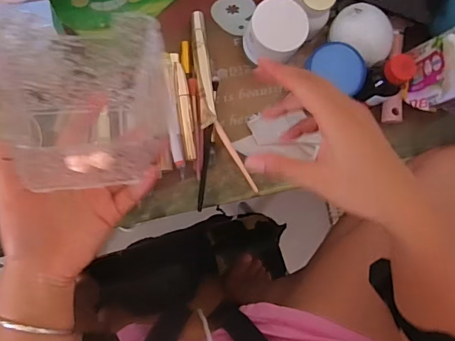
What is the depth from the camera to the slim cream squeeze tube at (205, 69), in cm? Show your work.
Opposite edges: (195, 10), (209, 125)
True size across the view ≈ 13.8 cm
Apparent size = √((209 − 195)² + (125 − 10)²) = 116 px
Focal length ≈ 430 px
Distance = focal length × true size ÷ apparent size = 430 × 13.8 ÷ 116 = 51.2 cm
